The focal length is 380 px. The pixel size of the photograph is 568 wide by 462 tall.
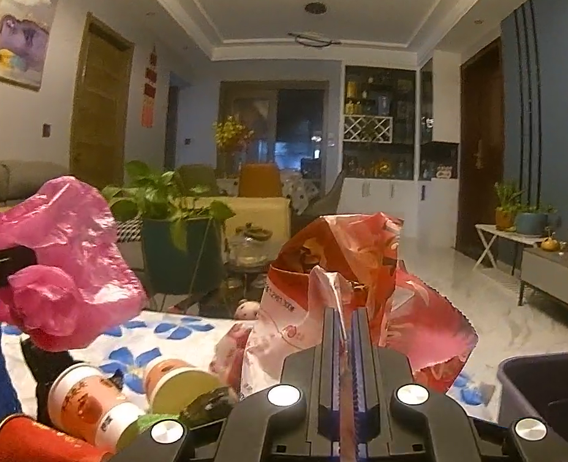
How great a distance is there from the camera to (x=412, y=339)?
146 millimetres

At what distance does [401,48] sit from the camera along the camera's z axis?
15.061 ft

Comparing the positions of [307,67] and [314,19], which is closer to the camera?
[314,19]

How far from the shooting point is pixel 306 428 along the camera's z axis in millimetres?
75

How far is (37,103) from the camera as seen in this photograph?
2158 millimetres

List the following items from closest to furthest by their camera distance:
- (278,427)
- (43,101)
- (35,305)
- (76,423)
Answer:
(278,427) < (35,305) < (76,423) < (43,101)

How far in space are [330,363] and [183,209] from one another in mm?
659

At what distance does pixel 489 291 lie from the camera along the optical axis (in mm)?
2454

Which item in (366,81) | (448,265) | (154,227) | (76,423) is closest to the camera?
(76,423)

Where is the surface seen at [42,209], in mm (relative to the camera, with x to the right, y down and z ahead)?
(-146, -12, 194)

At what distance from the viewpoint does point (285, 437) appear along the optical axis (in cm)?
7.3

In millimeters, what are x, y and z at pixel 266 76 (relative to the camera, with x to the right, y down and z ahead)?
(-291, -2146, 5008)

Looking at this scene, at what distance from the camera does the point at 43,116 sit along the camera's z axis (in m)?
2.246

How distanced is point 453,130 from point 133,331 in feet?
14.891

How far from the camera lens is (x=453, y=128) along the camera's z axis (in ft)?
13.743

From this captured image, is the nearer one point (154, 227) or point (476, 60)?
point (154, 227)

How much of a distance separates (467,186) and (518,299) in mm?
2158

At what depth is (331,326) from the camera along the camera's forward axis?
4.55 inches

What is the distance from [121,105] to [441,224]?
3.904 metres

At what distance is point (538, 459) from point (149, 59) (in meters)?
4.579

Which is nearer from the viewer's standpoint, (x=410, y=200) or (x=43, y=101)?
(x=43, y=101)

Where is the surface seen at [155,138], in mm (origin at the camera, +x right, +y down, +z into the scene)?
(-1572, -1089, 4318)

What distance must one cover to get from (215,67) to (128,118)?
6.428 feet
